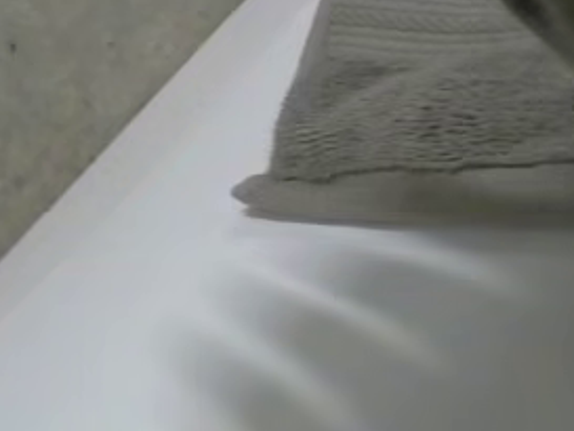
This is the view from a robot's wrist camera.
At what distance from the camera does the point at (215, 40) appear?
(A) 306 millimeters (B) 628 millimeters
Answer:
B
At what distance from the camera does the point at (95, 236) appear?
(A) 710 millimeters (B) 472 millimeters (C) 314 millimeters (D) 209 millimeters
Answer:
B
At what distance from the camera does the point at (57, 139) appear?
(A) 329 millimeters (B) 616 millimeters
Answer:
B
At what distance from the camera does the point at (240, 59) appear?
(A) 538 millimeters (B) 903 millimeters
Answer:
A
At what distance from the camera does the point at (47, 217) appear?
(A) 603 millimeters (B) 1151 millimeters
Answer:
A
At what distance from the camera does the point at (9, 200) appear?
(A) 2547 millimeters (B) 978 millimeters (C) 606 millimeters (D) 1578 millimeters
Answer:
C
